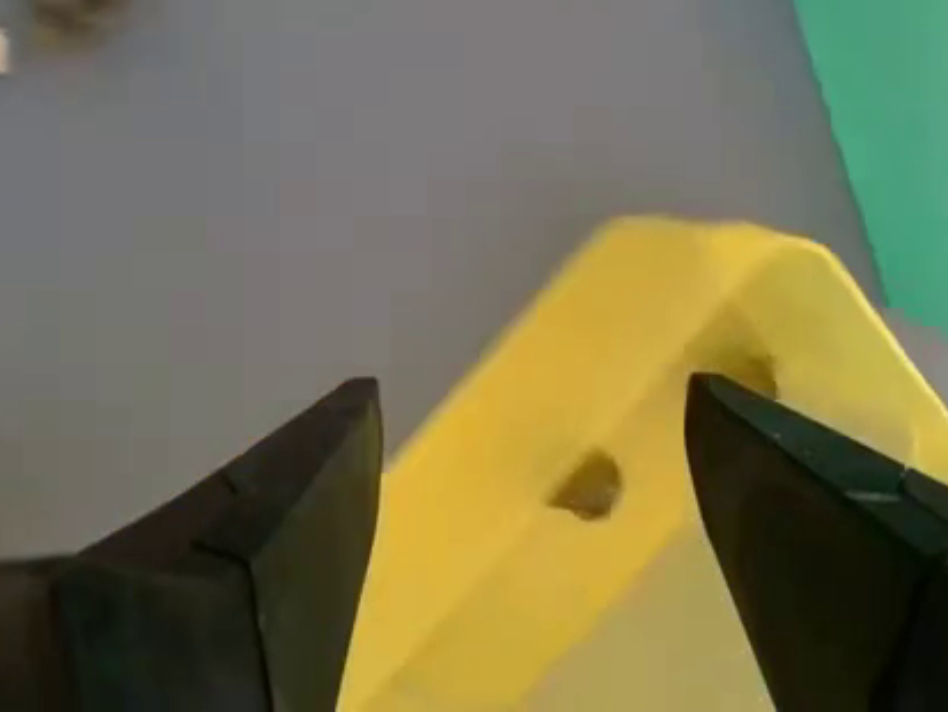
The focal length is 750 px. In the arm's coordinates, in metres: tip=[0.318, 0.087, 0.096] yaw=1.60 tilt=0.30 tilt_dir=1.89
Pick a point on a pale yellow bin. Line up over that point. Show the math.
Pale yellow bin: pixel (542, 609)
Where the gripper would land: (393, 271)
Offset right in the picture ≈ 0.051 m
Offset up in the picture ≈ -0.127 m
Picture right, in the arm's axes = (cos(yaw), sin(yaw)) = (cos(1.60), sin(1.60)) = (-0.029, 1.000)
Picture up, in the arm's axes = (-sin(yaw), cos(yaw)) = (-1.000, -0.029)
Move = offset right × picture right + offset up × picture up = 0.051 × (-0.029, 1.000) + (-0.127) × (-1.000, -0.029) = (0.126, 0.055) m
Goal = tip + move = (0.318, 0.087) + (0.126, 0.055) = (0.444, 0.142) m
Distance to move = √(0.126² + 0.055²) = 0.137 m
Lined up before the move (within 0.02 m)? 0.137 ≥ 0.02, so no
